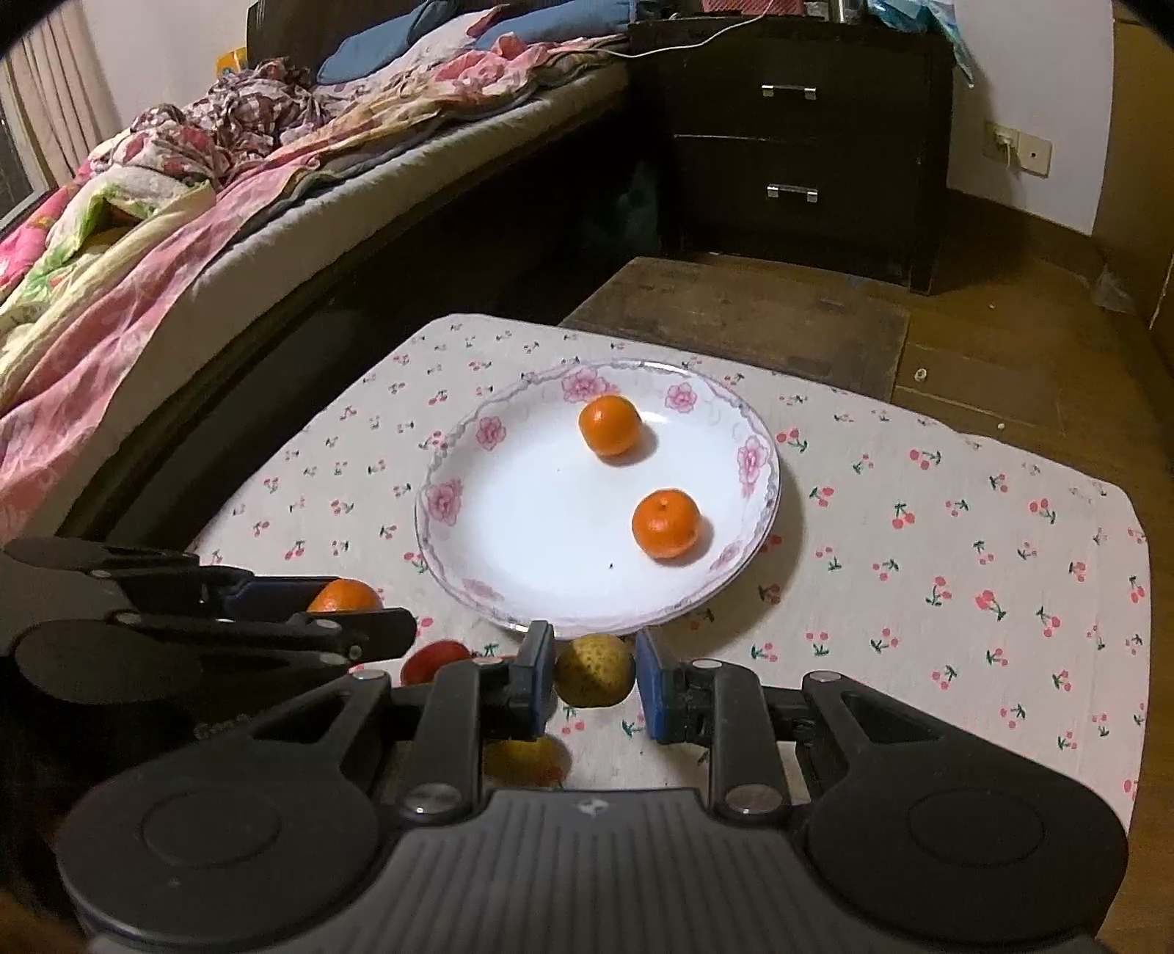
Applying a synthetic depth-of-field filter focused right near the lens, which would lose more detail, the orange at (x=666, y=521) or the dark drawer chest?
a. the dark drawer chest
b. the orange
=> a.
What sign is the dark drawer chest's horizontal offset from centre if rightward counts as positive, negative or positive?
a. positive
b. negative
=> a.
Suppose the robot picks up the dull yellow-green round fruit at (x=596, y=667), then the dark drawer chest. Which way does its hand move between the picks, right or left?
a. right
b. left
=> a.
